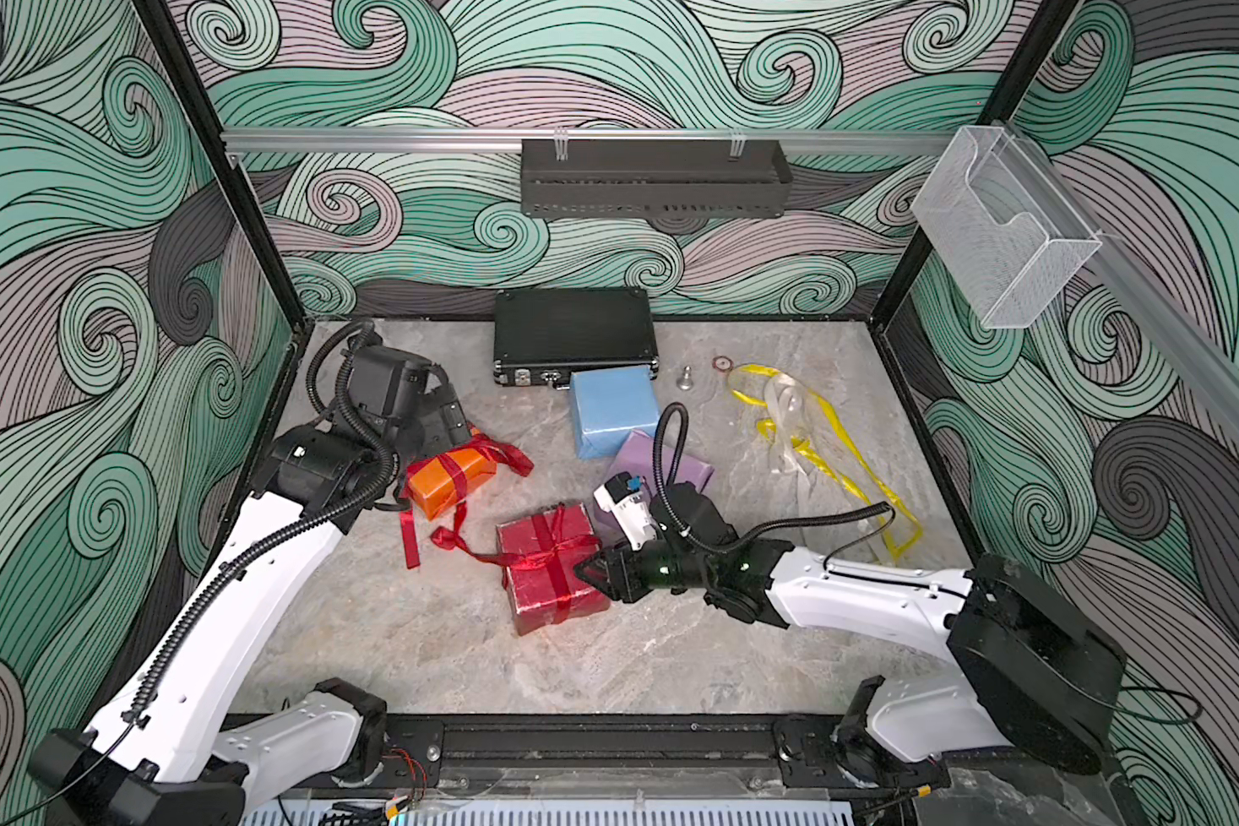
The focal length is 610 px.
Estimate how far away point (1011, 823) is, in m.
0.706
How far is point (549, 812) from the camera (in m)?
0.716
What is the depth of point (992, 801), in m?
0.716
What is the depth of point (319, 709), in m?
0.613
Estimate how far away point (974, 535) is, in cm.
99.2
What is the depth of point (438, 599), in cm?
87.8
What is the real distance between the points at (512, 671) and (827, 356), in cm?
80.5
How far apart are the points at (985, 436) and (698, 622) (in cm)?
56.4
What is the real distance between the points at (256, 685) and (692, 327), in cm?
93.1
